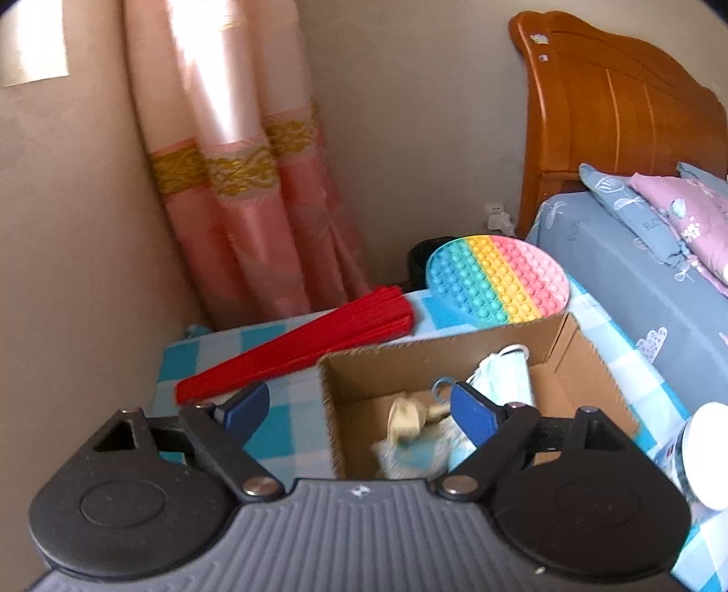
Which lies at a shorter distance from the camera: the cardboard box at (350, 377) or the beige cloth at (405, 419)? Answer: beige cloth
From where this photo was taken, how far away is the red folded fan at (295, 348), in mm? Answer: 354
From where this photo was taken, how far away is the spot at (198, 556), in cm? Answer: 3.9
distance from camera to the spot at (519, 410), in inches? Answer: 3.7
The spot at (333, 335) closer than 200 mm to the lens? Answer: No.
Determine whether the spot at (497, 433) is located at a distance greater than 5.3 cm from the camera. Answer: Yes.
